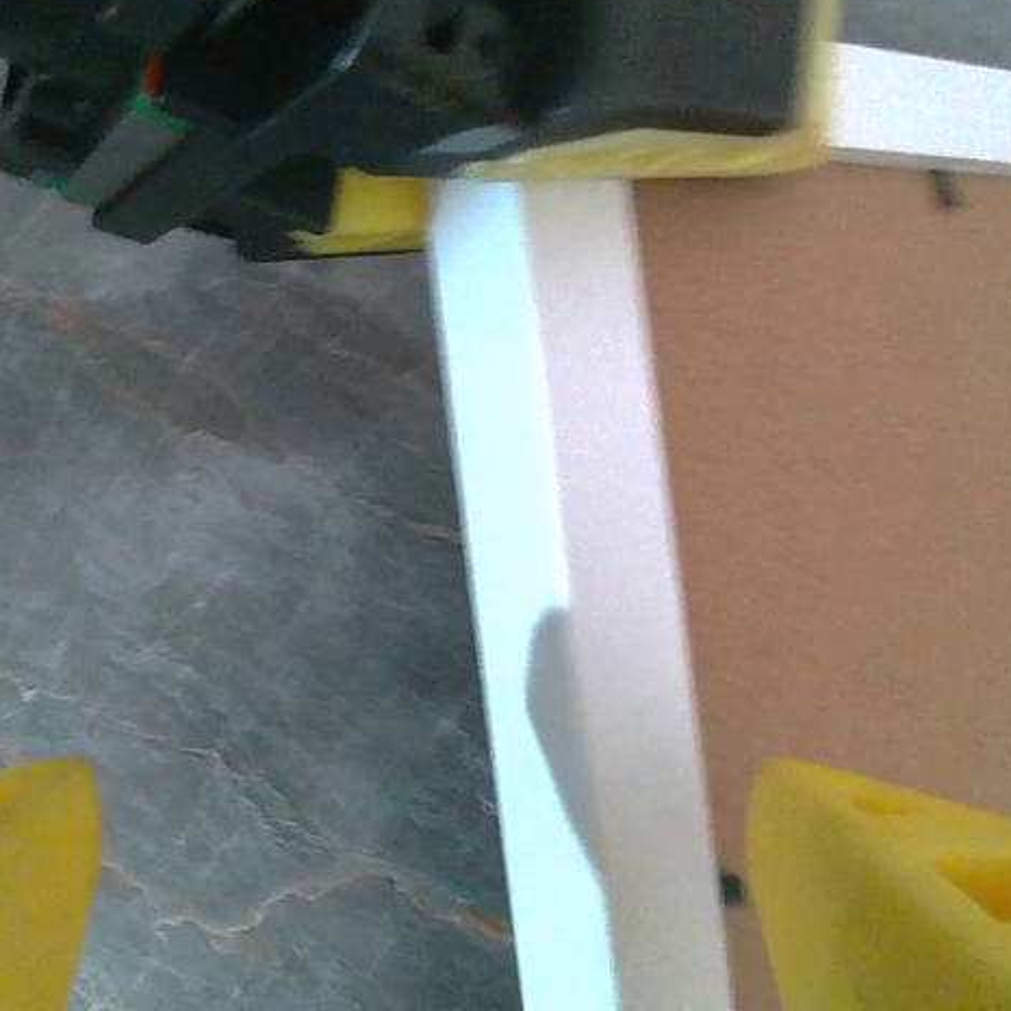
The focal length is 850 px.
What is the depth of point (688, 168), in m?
0.113
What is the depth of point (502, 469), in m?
0.119
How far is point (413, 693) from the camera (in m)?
0.230
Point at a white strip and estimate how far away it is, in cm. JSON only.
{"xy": [914, 111], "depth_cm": 14.8}
